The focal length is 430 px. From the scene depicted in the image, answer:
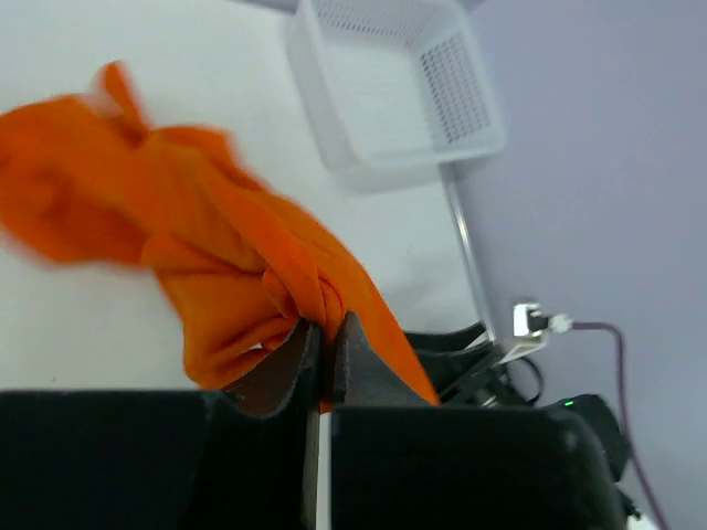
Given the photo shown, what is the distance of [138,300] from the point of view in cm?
42.4

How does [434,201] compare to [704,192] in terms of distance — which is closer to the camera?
[704,192]

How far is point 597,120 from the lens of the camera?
636 mm

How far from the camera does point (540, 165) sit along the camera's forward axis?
0.711 m

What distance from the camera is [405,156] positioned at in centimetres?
71.3

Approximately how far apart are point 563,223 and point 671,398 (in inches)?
11.77

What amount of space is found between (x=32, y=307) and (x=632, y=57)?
2.527ft

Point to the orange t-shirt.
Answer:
[222,248]

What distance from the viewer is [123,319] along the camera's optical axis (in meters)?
0.413

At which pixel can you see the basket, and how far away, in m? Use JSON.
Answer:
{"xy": [387, 78], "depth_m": 0.723}

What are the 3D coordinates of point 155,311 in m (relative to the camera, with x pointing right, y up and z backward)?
(-0.197, -0.044, -0.432)

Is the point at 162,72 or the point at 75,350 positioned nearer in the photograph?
the point at 75,350

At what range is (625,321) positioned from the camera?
655 millimetres

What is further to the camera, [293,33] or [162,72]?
[293,33]

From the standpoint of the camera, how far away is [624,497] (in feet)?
1.360

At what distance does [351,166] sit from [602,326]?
47.5cm

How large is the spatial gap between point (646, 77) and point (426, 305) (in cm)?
43.6

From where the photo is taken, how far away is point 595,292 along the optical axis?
0.680m

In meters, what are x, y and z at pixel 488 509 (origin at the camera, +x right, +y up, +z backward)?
(0.009, -0.016, -0.029)
